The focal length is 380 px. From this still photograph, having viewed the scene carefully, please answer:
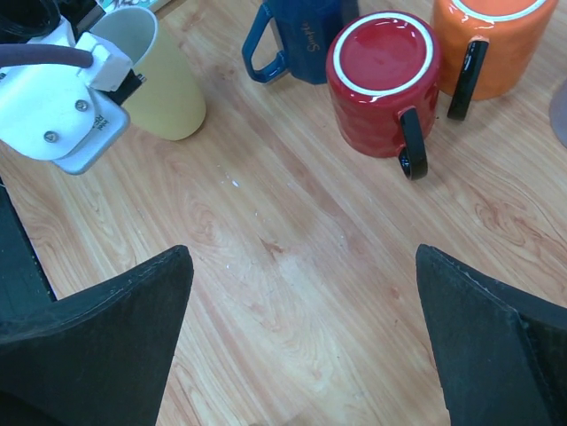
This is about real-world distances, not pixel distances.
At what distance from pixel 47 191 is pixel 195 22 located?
248 mm

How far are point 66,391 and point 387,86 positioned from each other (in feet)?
0.806

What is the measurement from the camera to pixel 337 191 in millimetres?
337

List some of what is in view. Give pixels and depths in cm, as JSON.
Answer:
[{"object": "blue mug", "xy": [305, 31], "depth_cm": 30.5}]

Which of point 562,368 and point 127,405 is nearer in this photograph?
point 562,368

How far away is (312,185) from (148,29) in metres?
0.190

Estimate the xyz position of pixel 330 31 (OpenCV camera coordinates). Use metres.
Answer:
(0.039, -0.148, 0.308)

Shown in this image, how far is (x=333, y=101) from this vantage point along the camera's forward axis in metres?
0.295

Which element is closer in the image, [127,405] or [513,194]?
[127,405]

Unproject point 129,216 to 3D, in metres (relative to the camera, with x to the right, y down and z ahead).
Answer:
(-0.154, 0.004, 0.390)

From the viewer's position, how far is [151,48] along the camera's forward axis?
0.290 metres

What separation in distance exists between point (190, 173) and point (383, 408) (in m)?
0.271

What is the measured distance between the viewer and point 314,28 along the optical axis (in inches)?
11.89

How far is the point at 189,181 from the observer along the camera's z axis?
0.382m

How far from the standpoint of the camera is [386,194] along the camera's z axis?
1.063 feet

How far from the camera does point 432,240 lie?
0.304 m

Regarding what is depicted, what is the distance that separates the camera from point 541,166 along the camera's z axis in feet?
0.967

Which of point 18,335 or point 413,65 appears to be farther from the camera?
point 413,65
